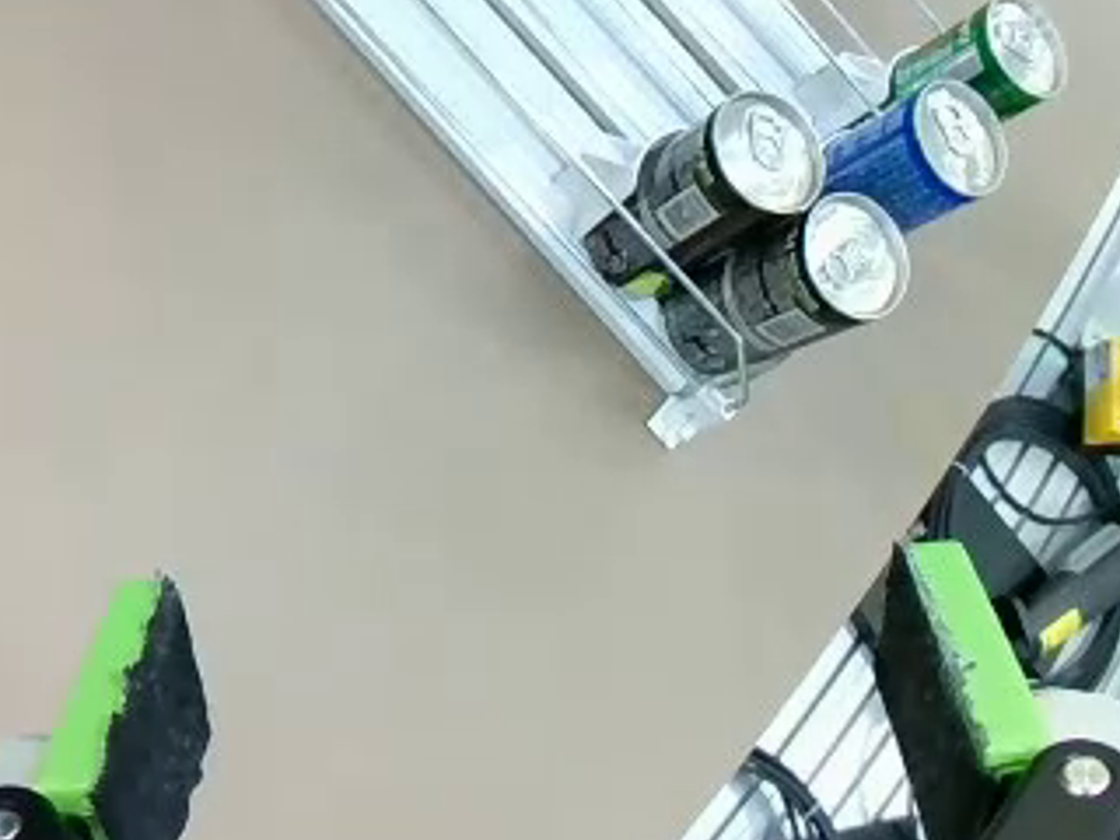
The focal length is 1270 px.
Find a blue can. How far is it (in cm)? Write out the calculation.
Pixel: (922, 155)
Opposite edges: (889, 107), (942, 214)
Size in the image = √((942 - 889)² + (214 - 107)²) = 119 px
Real size ≈ 5.0 cm
Depth = focal length × real size / size in the image = 1270 × 5.0 / 119 = 53.4 cm
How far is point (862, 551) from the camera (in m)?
0.59
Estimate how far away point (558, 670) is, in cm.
51.7
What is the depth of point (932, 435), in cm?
62.6
